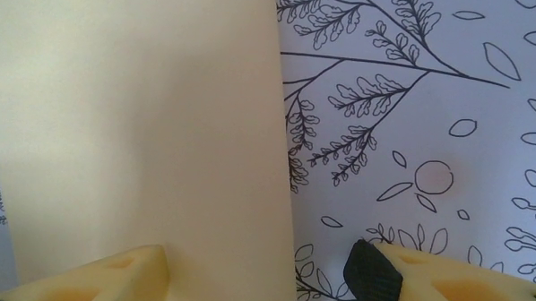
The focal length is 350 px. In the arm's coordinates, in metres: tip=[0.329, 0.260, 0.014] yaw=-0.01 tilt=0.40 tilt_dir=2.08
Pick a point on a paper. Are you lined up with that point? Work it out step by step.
Paper: at (134, 77)
Where the gripper would land: (265, 259)
Error right in the picture ~ -0.035 m
Error up in the picture ~ 0.050 m
Picture right, in the arm's axes = (cos(yaw), sin(yaw)) = (cos(-0.01), sin(-0.01)) = (1.000, -0.010)
Picture up, in the arm's axes = (-sin(yaw), cos(yaw)) = (0.010, 1.000)
Move = error right * picture right + error up * picture up = -0.035 * (1.000, -0.010) + 0.050 * (0.010, 1.000) = (-0.035, 0.050) m
Goal = tip + move = (0.329, 0.260) + (-0.035, 0.050) = (0.294, 0.310) m
Length of the move = sqrt((-0.035)**2 + 0.050**2) = 0.061 m
Lined up (within 0.02 m)? 0.061 >= 0.02, so no
